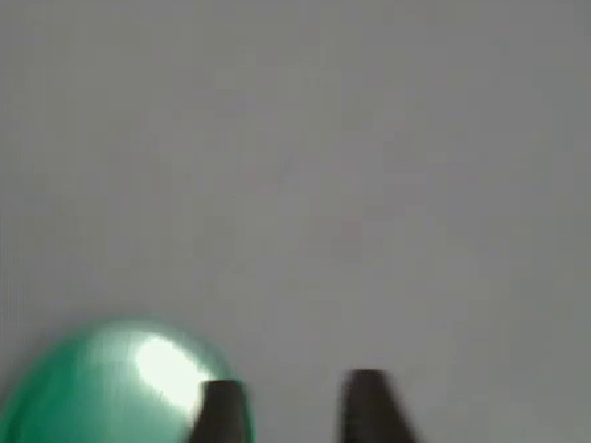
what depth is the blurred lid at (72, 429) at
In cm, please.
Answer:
Approximately 26.5 centimetres.
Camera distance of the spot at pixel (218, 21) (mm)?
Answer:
Approximately 291 millimetres.
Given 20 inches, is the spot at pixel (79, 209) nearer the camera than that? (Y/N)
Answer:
Y.
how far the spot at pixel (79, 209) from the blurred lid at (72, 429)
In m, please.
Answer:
Approximately 0.073 metres.
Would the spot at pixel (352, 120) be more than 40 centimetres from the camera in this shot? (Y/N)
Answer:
N.
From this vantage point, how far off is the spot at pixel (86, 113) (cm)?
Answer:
Approximately 27.4 centimetres.
